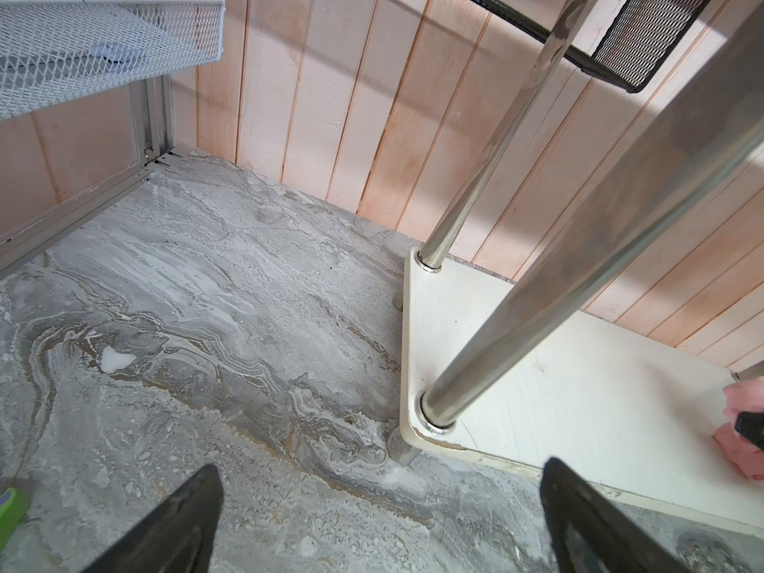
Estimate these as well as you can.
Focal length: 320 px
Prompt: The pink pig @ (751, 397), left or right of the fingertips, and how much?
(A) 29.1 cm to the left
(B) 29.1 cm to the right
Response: B

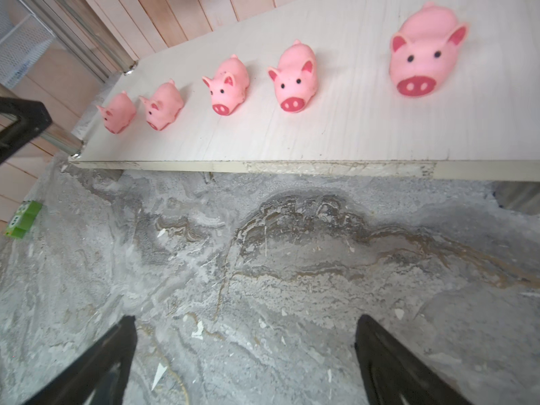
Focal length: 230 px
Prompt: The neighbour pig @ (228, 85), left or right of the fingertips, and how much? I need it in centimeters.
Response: 1.8 cm to the left

